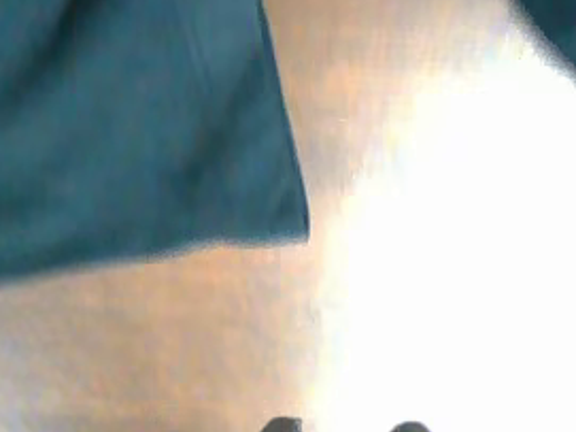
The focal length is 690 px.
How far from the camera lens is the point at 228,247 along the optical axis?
27.0cm

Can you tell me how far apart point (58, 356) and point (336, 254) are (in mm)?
126

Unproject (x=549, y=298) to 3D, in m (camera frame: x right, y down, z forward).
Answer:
(0.109, 0.034, 0.279)

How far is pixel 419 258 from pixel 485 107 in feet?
0.217

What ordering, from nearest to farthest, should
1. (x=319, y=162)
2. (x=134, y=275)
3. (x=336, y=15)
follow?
(x=336, y=15), (x=319, y=162), (x=134, y=275)

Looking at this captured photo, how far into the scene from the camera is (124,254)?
27.1 cm

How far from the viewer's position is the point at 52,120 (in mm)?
245

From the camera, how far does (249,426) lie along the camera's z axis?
12.49 inches

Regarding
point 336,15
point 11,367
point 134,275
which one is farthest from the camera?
point 11,367

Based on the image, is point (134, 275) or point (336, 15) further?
point (134, 275)

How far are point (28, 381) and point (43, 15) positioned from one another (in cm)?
16.0

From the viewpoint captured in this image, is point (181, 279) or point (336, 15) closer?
point (336, 15)

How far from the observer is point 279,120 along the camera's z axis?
241 mm

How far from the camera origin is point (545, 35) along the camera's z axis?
0.223m

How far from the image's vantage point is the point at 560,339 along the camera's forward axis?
0.290m

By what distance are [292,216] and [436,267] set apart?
0.204 ft

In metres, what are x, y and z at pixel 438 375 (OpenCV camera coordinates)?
(0.067, 0.070, 0.300)

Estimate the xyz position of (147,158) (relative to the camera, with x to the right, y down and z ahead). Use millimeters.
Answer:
(-49, -21, 251)

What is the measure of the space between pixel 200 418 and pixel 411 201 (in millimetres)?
141

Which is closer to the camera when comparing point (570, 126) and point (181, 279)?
point (570, 126)

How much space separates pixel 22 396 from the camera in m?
0.310

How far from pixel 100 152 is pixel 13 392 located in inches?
4.97

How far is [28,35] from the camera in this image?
0.230 m
